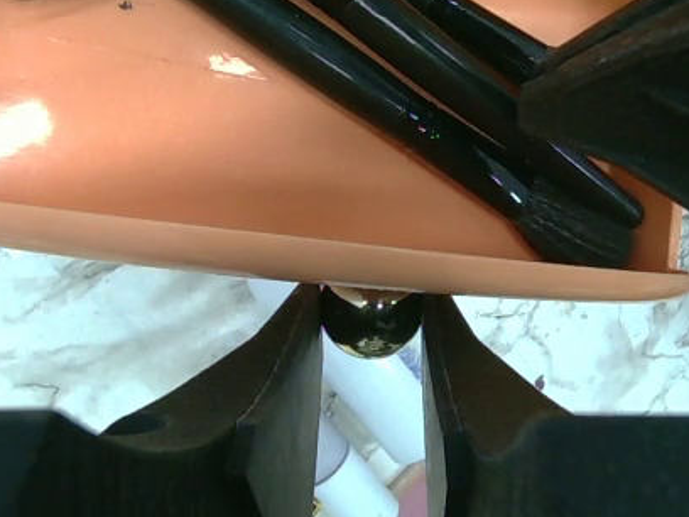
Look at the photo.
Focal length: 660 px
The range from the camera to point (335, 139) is 169 mm.
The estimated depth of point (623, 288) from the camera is 122 mm.
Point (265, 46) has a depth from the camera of 154 mm.
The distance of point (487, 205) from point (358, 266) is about 91 mm.
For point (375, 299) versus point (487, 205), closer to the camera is point (375, 299).
